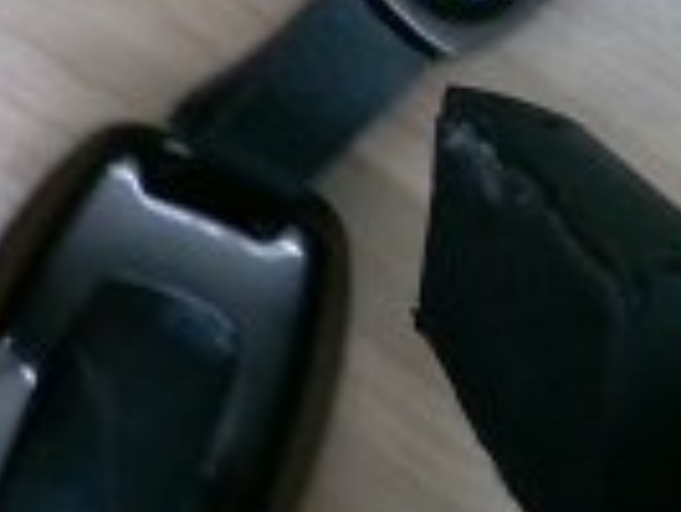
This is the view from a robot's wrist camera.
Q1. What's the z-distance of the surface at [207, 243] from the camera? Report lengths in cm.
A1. 11.1

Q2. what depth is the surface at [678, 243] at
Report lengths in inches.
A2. 3.1

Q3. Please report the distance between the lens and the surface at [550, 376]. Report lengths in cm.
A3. 8.4

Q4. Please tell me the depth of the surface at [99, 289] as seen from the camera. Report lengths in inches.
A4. 4.4

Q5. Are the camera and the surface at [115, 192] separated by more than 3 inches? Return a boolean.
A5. true

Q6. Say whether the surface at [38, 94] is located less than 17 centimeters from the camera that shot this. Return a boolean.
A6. true

